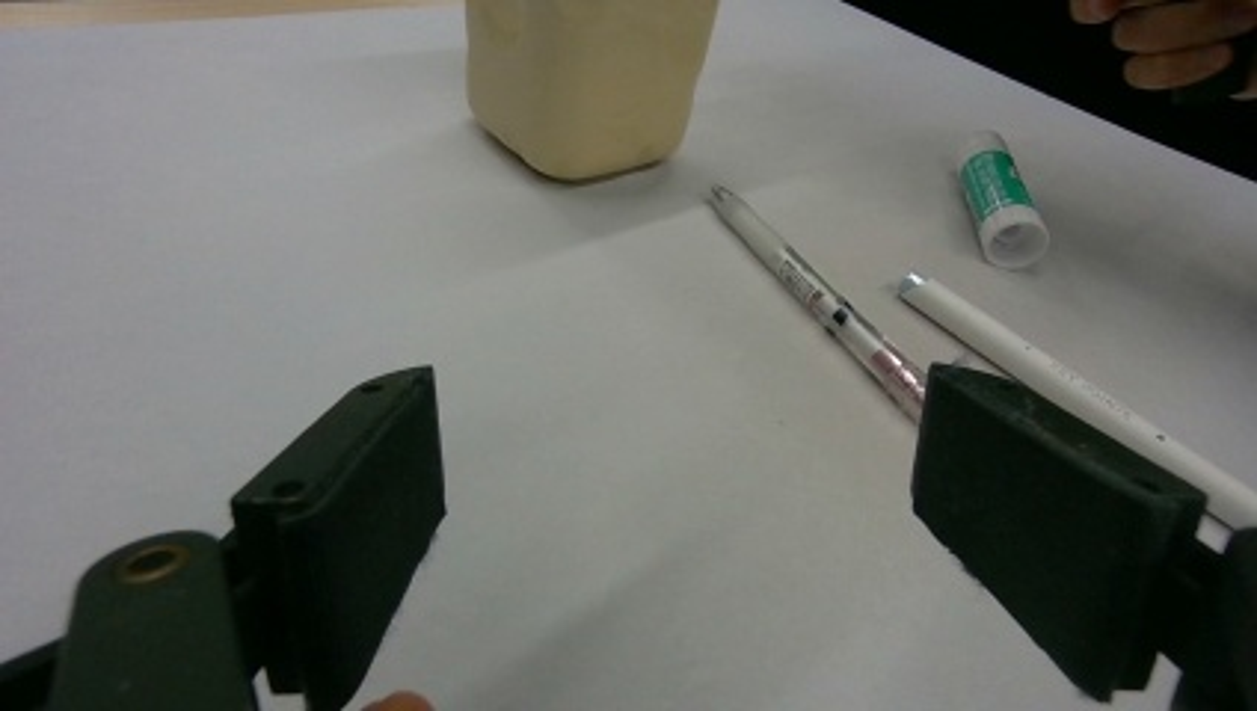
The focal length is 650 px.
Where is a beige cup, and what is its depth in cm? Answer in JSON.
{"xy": [582, 66], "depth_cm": 23.5}
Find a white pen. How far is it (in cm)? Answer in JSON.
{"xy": [902, 377], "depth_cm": 21.5}
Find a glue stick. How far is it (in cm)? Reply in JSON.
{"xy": [1009, 226], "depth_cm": 28.5}
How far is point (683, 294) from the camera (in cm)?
23.9
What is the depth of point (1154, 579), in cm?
6.5
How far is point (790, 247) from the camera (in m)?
0.260
